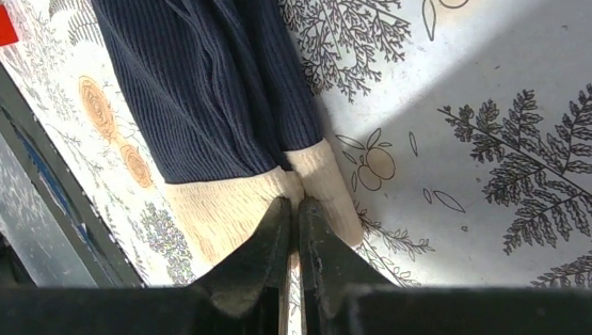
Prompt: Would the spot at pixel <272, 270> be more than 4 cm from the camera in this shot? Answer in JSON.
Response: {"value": true}

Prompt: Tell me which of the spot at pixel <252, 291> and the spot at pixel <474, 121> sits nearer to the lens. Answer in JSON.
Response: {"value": "spot at pixel <252, 291>"}

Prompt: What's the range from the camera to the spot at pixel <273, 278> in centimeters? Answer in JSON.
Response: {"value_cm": 8.4}

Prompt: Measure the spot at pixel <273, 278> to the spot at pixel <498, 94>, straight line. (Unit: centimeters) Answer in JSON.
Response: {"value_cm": 6.3}

